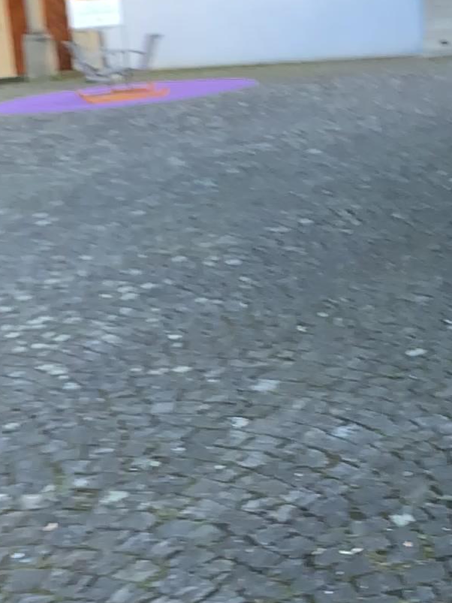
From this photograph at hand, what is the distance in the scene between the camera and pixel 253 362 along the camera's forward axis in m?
4.33

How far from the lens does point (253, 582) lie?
8.95 ft

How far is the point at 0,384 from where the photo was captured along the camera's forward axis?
4460mm

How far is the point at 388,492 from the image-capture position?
10.1ft

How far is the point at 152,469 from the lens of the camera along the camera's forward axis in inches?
137

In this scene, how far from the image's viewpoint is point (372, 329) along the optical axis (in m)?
4.56
